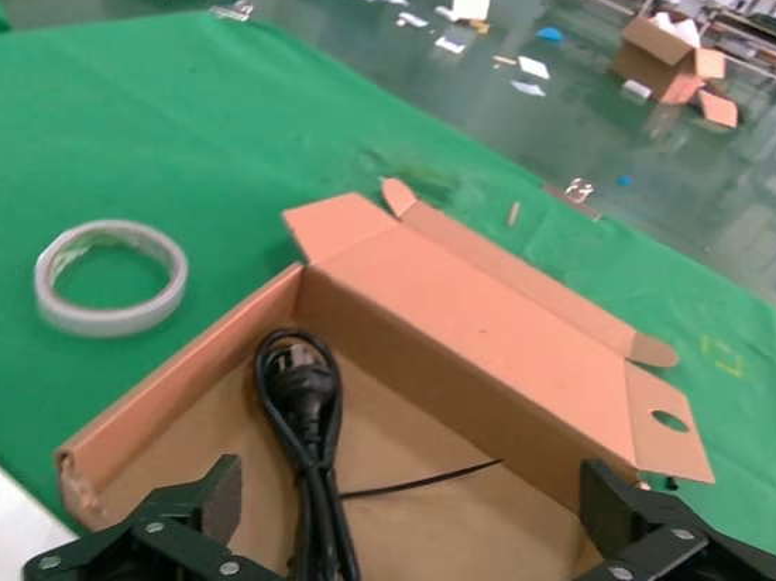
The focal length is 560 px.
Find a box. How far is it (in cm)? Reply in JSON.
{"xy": [653, 58], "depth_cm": 364.0}
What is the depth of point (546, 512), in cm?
33.1
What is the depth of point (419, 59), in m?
3.16
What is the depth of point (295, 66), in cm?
71.0
